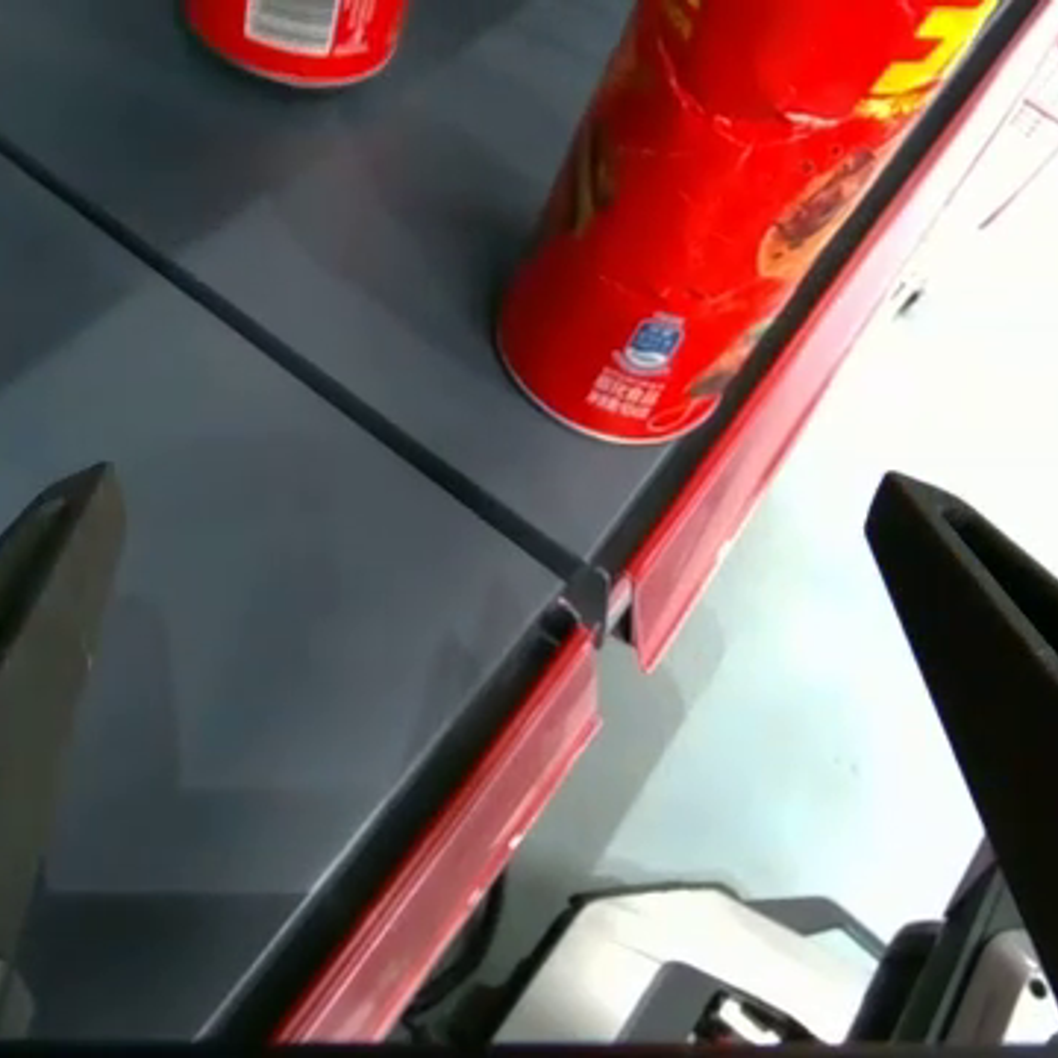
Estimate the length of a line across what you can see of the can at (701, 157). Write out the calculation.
Actual size ≈ 6.0 cm
Edge pixels: (600, 87), (824, 244)
Size in pixels = √((824 − 600)² + (244 − 87)²) = 274 px
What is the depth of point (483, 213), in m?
0.296
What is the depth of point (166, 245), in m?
0.269
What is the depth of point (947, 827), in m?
1.200
